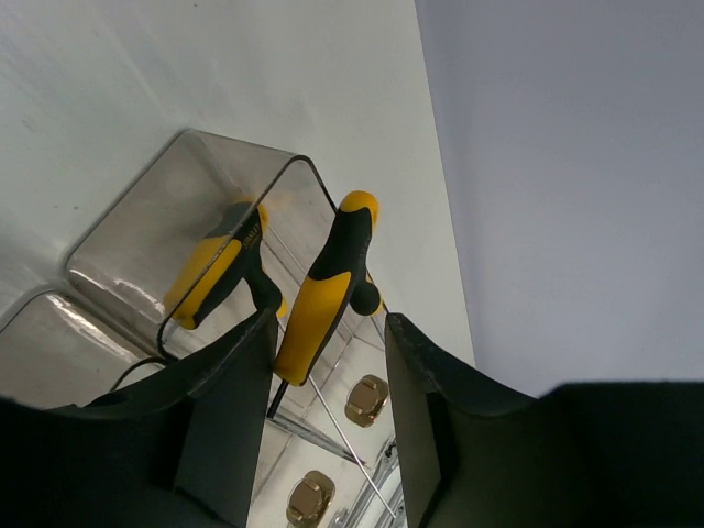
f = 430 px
<question>Cutting the print down the middle and keeping only the right piece, would you still have most of the end bin @ (144, 220)?</question>
<answer>No</answer>
<question>If this photo were flipped vertically, which side would the end bin @ (144, 220) be on, right or left?</question>
<answer>Left</answer>
